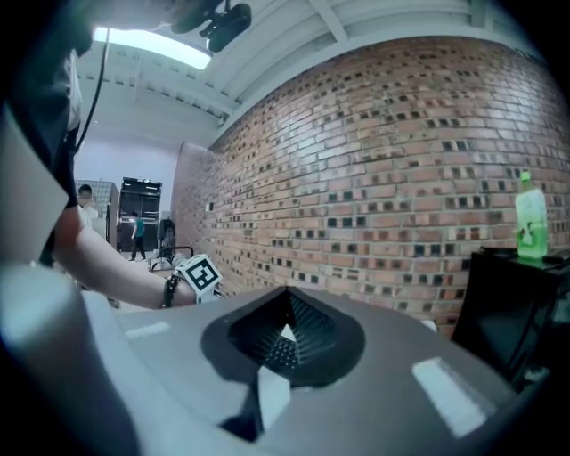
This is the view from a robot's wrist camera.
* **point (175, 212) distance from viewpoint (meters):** 3.60
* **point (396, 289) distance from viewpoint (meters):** 0.43
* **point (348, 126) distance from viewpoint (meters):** 0.58
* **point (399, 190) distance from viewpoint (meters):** 0.45
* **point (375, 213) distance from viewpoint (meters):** 0.51
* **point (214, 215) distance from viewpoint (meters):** 1.49
